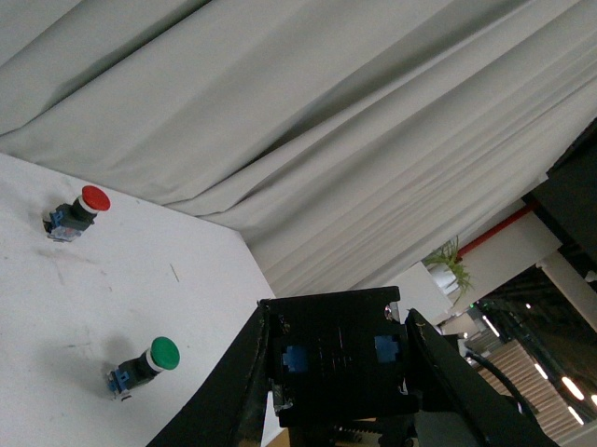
What's the depth of pixel 362,196 in this frame?
Answer: Approximately 1.003 m
Based on this photo, what's the distance between pixel 283,408 and pixel 365,375?
Answer: Approximately 0.020 m
Please tell me whether pixel 312,245 or pixel 365,375 is farther from the camera.
Answer: Pixel 312,245
Work out how far pixel 362,196 is from pixel 495,132.
Answer: Approximately 0.539 m
Straight-line distance, pixel 73,331 to pixel 451,29?
Answer: Approximately 0.766 m
